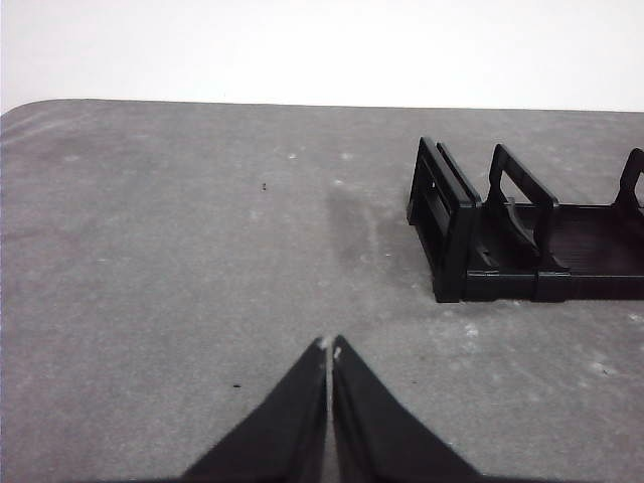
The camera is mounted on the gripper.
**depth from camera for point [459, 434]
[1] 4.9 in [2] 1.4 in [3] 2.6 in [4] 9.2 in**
4

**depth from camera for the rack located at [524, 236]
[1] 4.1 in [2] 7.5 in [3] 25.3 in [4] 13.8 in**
4

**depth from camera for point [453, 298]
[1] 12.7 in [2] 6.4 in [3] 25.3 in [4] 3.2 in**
1

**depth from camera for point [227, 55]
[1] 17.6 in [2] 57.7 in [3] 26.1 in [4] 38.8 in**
3

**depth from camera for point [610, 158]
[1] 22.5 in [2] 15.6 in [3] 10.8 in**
1

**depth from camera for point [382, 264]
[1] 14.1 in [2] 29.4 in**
1

